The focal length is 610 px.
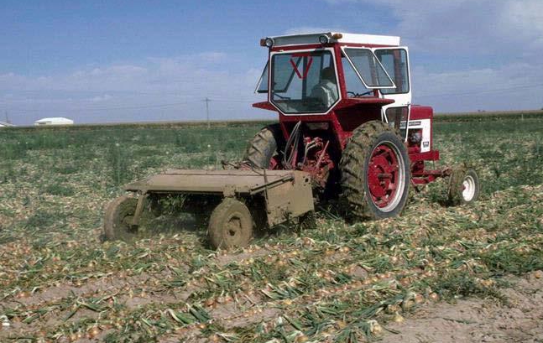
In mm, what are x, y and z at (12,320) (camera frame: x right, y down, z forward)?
(-2059, 1186, 4893)

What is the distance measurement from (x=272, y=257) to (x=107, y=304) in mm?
1778

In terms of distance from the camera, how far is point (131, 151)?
75.4 feet

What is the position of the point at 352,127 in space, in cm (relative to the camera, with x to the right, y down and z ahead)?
(113, -62, 852)

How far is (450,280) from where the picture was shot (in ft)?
17.7

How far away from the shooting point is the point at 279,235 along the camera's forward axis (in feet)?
24.7

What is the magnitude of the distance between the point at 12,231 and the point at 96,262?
339 centimetres

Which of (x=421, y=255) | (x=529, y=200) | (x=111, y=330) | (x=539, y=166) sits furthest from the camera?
(x=539, y=166)

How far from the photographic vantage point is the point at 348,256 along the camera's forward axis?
646cm

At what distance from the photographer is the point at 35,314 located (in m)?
4.96

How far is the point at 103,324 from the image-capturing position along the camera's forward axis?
15.5ft

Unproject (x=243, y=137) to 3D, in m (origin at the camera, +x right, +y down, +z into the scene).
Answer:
(-1.32, -1.64, 29.21)

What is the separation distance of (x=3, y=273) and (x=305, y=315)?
318 centimetres

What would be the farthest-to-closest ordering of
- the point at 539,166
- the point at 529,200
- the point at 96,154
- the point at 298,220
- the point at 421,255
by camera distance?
the point at 96,154 > the point at 539,166 > the point at 529,200 > the point at 298,220 > the point at 421,255

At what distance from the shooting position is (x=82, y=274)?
5976mm

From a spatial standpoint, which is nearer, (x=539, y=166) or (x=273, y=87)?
(x=273, y=87)

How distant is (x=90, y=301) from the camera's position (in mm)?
5214

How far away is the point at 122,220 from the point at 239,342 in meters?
3.48

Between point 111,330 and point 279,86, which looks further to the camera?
point 279,86

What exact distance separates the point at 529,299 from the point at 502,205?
405cm

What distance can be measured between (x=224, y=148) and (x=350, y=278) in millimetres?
17778

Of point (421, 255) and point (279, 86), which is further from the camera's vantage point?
point (279, 86)

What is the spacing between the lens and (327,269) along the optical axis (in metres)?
5.87
